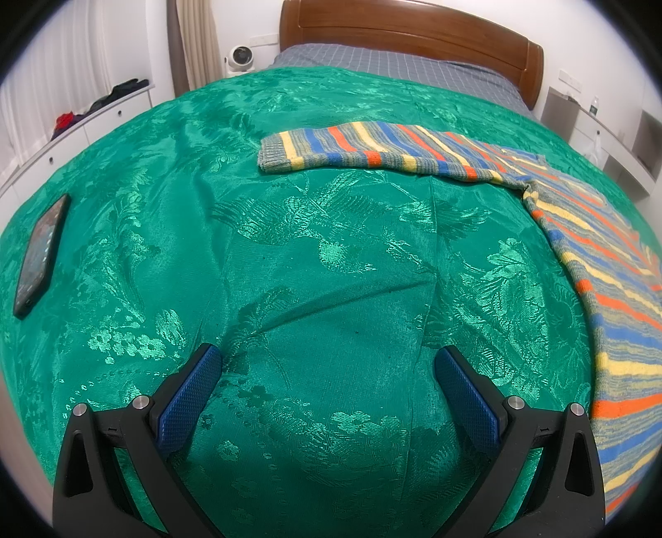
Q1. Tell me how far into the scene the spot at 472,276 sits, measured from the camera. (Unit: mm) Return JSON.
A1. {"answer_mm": 121}

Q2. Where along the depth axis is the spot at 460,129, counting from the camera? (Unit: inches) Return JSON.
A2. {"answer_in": 11.7}

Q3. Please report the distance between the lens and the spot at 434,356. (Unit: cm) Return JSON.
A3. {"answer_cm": 9.6}

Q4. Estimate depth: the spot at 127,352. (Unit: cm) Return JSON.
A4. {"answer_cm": 8.4}

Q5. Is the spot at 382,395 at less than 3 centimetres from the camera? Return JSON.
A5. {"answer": false}

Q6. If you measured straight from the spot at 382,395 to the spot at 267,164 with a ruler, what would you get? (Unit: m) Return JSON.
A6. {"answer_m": 0.172}

